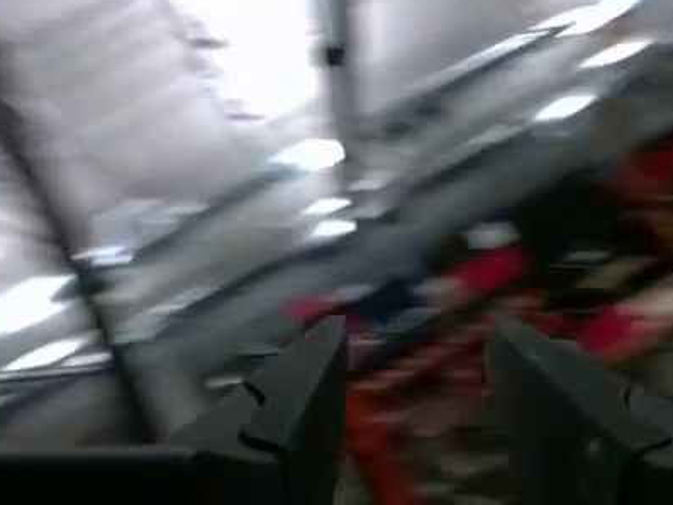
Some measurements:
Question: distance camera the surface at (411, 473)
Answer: Estimated at 2.268 metres.

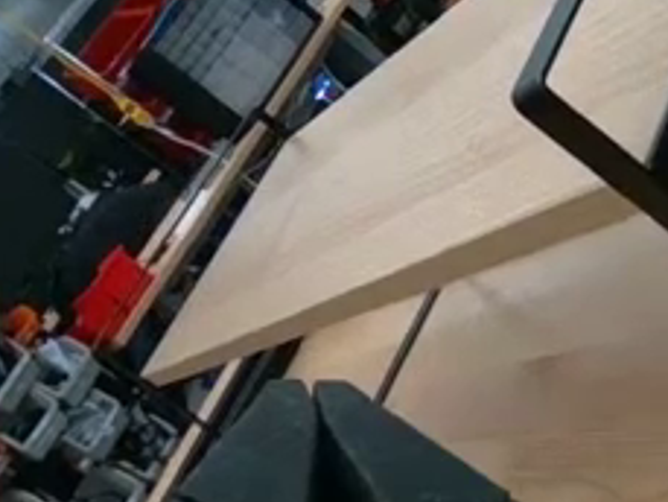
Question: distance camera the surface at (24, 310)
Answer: Estimated at 2.279 metres.

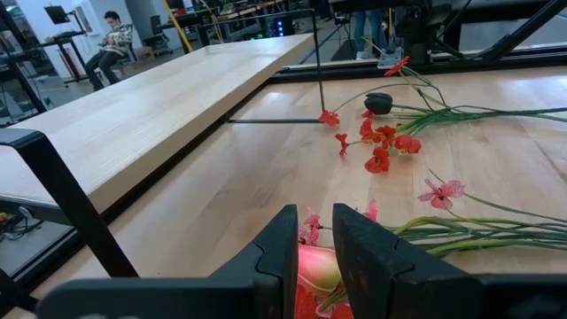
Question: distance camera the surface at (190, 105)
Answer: Estimated at 0.222 metres.

